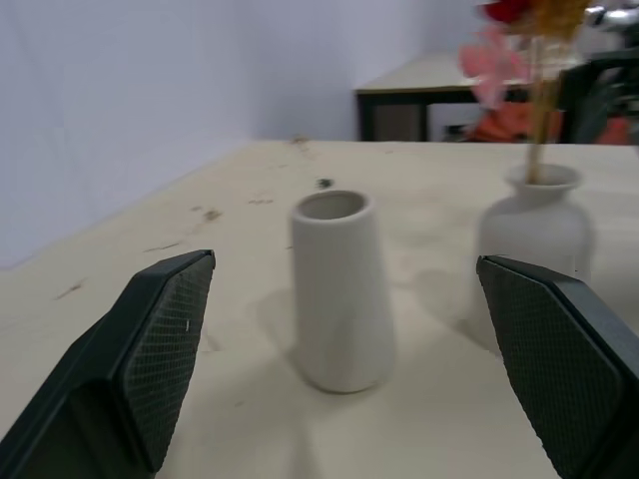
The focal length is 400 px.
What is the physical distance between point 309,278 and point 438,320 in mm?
130

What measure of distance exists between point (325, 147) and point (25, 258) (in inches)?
21.51

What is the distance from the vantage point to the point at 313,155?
2.563ft

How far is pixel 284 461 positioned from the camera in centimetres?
22.1

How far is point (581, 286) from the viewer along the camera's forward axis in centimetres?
7.4

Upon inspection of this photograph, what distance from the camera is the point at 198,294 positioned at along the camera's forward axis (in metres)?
0.090

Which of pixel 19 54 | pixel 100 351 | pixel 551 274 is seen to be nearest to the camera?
pixel 100 351

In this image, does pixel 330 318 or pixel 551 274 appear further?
pixel 330 318

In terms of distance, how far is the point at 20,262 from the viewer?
1.635ft

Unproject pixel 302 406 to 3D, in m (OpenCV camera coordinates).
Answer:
(-0.011, 0.106, 0.252)

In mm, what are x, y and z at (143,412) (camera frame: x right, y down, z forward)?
(-28, 28, 63)

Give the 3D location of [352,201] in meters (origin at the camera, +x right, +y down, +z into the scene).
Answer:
(0.020, -0.024, 0.237)

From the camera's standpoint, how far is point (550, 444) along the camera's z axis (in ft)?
0.236

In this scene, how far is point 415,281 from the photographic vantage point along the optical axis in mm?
350

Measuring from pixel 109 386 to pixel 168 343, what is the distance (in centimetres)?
1.6

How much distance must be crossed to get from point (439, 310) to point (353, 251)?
0.131 m

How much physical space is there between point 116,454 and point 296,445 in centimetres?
18.9

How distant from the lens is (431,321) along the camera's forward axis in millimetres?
302

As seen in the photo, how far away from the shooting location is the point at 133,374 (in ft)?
0.198

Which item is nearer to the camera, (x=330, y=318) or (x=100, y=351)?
(x=100, y=351)

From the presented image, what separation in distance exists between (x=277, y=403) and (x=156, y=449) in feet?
0.659

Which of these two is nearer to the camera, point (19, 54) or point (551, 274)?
point (551, 274)

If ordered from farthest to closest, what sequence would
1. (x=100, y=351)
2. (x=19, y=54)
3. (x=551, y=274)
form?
1. (x=19, y=54)
2. (x=551, y=274)
3. (x=100, y=351)
